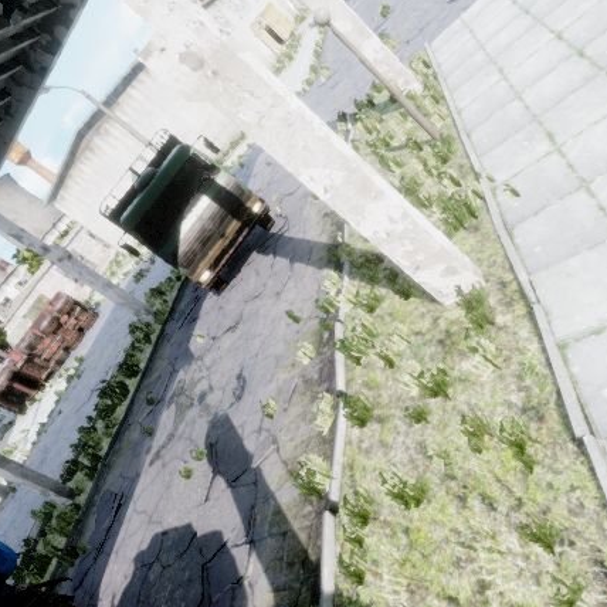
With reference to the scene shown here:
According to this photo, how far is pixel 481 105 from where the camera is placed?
8.52 m

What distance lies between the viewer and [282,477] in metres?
6.99

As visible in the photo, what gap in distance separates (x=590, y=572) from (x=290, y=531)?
11.5ft

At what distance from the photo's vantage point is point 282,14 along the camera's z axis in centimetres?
4544

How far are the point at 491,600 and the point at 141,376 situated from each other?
41.7 feet

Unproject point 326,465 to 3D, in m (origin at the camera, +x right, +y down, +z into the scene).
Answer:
(0.26, 1.99, 6.07)

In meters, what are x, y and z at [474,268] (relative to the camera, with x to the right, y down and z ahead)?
(2.18, -0.49, 6.07)

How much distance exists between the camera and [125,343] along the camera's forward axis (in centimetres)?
2004

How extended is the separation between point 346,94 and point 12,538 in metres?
19.5

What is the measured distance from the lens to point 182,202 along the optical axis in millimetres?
13433

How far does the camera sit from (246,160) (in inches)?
928

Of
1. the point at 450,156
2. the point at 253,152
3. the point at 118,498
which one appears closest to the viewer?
the point at 450,156

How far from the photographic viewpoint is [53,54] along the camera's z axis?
10.8 meters

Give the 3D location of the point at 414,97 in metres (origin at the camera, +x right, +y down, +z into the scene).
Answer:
(2.71, -5.10, 10.83)

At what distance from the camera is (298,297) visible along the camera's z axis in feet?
32.1

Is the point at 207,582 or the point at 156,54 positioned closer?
the point at 156,54

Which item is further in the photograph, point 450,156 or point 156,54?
point 450,156

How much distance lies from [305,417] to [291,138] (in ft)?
14.3

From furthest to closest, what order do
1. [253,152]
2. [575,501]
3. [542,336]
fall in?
[253,152] > [542,336] > [575,501]

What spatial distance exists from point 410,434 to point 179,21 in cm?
515

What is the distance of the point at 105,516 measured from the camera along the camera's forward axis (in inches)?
431

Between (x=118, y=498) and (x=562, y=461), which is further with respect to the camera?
(x=118, y=498)

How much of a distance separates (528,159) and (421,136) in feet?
11.0
